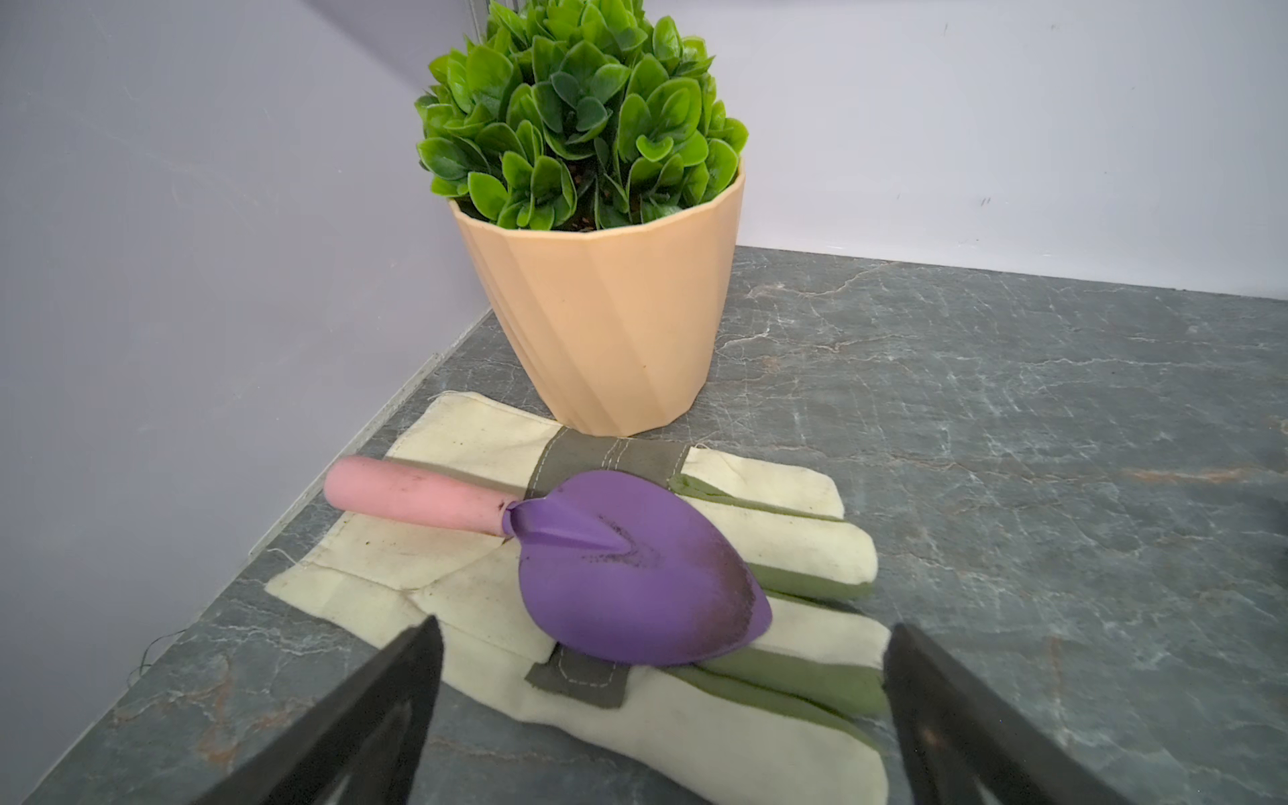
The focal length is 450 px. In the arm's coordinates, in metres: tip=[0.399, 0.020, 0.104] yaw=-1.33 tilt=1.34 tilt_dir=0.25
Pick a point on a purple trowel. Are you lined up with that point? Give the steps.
Purple trowel: at (637, 585)
Where the gripper would land if lowered straight down: (659, 773)
Offset right in the picture: about -0.006 m
Offset up in the picture: about 0.050 m
Picture right, in the arm's axes = (cos(yaw), sin(yaw)) = (cos(-1.33), sin(-1.33)) = (0.238, -0.971)
Picture up, in the arm's axes = (-sin(yaw), cos(yaw)) = (0.971, 0.238)
Move = offset right * picture right + offset up * picture up = -0.006 * (0.238, -0.971) + 0.050 * (0.971, 0.238) = (0.047, 0.018) m
Goal = tip + move = (0.399, 0.020) + (0.047, 0.018) = (0.446, 0.038) m
Length of the move = sqrt(0.047^2 + 0.018^2) = 0.050 m
Lined up (within 0.02 m)? 0.050 >= 0.02, so no
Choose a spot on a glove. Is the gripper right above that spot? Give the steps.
Glove: at (740, 725)
Where the gripper would land if lowered straight down: (659, 773)
Offset right in the picture: about 0.028 m
Offset up in the picture: about 0.011 m
Picture right, in the arm's axes = (cos(yaw), sin(yaw)) = (cos(-1.33), sin(-1.33)) = (0.238, -0.971)
Picture up, in the arm's axes = (-sin(yaw), cos(yaw)) = (0.971, 0.238)
Move = offset right * picture right + offset up * picture up = 0.028 * (0.238, -0.971) + 0.011 * (0.971, 0.238) = (0.017, -0.025) m
Goal = tip + move = (0.399, 0.020) + (0.017, -0.025) = (0.416, -0.005) m
Length of the move = sqrt(0.017^2 + (-0.025)^2) = 0.030 m
Lined up (within 0.02 m)? 0.030 >= 0.02, so no
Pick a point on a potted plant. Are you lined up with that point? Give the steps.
Potted plant: at (579, 149)
Where the gripper would land if lowered straight down: (659, 773)
Offset right in the picture: about -0.024 m
Offset up in the picture: about 0.159 m
Picture right, in the arm's axes = (cos(yaw), sin(yaw)) = (cos(-1.33), sin(-1.33)) = (0.238, -0.971)
Picture up, in the arm's axes = (-sin(yaw), cos(yaw)) = (0.971, 0.238)
Move = offset right * picture right + offset up * picture up = -0.024 * (0.238, -0.971) + 0.159 * (0.971, 0.238) = (0.149, 0.061) m
Goal = tip + move = (0.399, 0.020) + (0.149, 0.061) = (0.548, 0.081) m
Length of the move = sqrt(0.149^2 + 0.061^2) = 0.161 m
Lined up (within 0.02 m)? 0.161 >= 0.02, so no
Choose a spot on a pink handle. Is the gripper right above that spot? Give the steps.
Pink handle: at (373, 488)
Where the gripper would land if lowered straight down: (659, 773)
Offset right in the picture: about -0.130 m
Offset up in the picture: about 0.099 m
Picture right, in the arm's axes = (cos(yaw), sin(yaw)) = (cos(-1.33), sin(-1.33)) = (0.238, -0.971)
Picture up, in the arm's axes = (-sin(yaw), cos(yaw)) = (0.971, 0.238)
Move = offset right * picture right + offset up * picture up = -0.130 * (0.238, -0.971) + 0.099 * (0.971, 0.238) = (0.065, 0.150) m
Goal = tip + move = (0.399, 0.020) + (0.065, 0.150) = (0.464, 0.170) m
Length of the move = sqrt(0.065^2 + 0.150^2) = 0.163 m
Lined up (within 0.02 m)? 0.163 >= 0.02, so no
